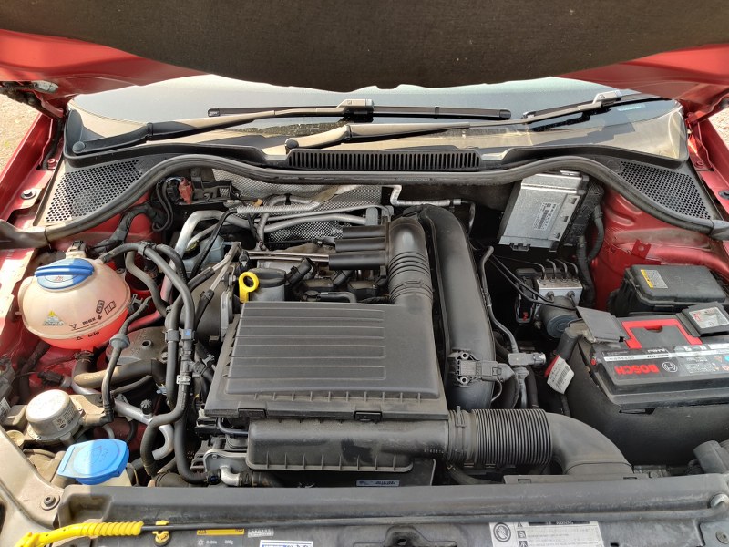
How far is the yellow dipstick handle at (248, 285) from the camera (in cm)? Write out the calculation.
Endpoints: (246, 271), (246, 302)
Real span ≈ 5.2 cm
Span in pixels = 302 - 271 = 31 px
Focal length ≈ 570 px
Distance from the camera = focal length * real span / span in pixels = 570 * 5.2 / 31 = 95.6 cm
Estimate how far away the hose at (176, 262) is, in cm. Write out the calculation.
Endpoints: (156, 244), (188, 279)
Real span ≈ 7.6 cm
Span in pixels = sqrt((188 - 156)^2 + (279 - 244)^2) = 47 px
Distance from the camera = focal length * real span / span in pixels = 570 * 7.6 / 47 = 92.2 cm
